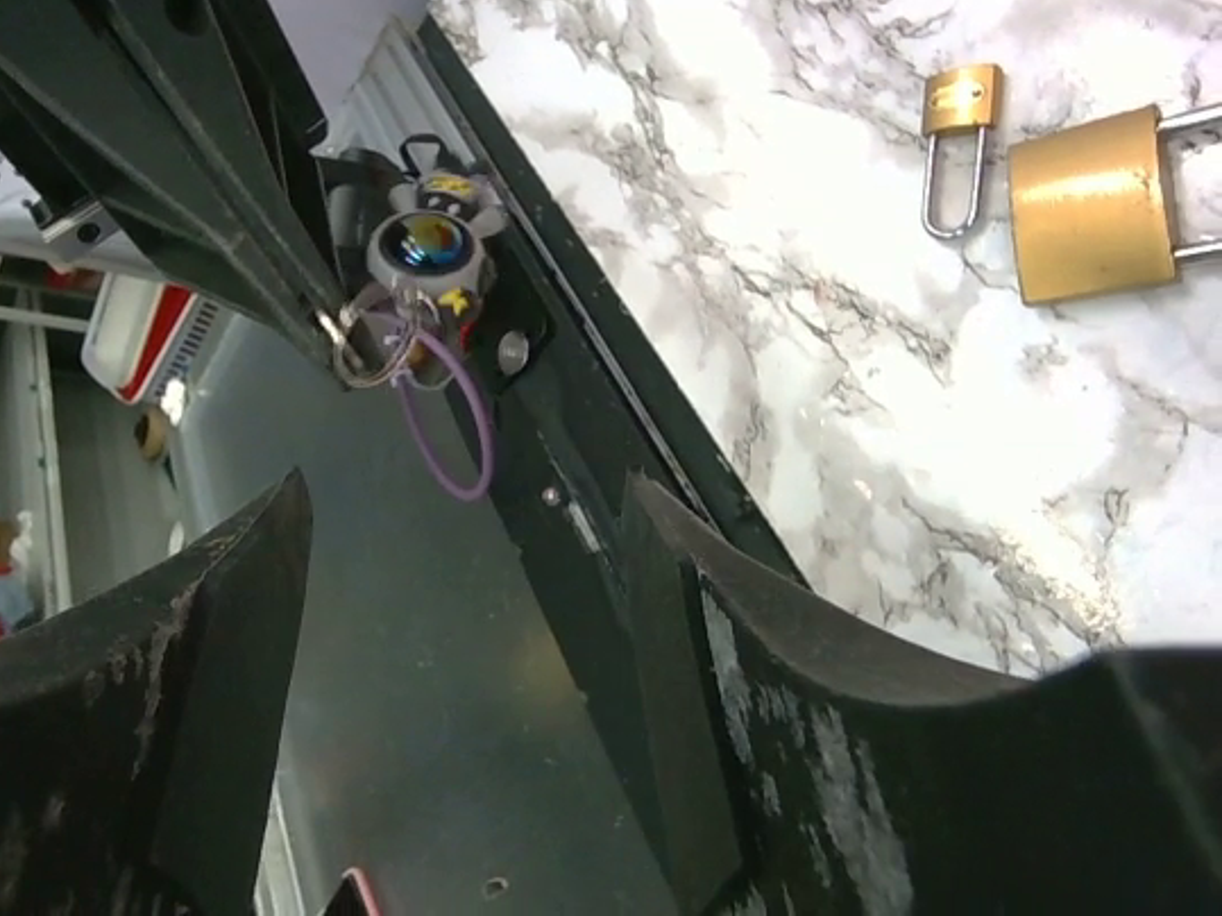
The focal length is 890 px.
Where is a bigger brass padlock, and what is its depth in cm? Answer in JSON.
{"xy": [1093, 230], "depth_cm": 32.5}
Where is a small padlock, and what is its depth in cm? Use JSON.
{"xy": [962, 98], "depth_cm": 37.6}
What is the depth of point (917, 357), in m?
0.39
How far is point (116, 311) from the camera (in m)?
2.17
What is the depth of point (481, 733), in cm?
57.2
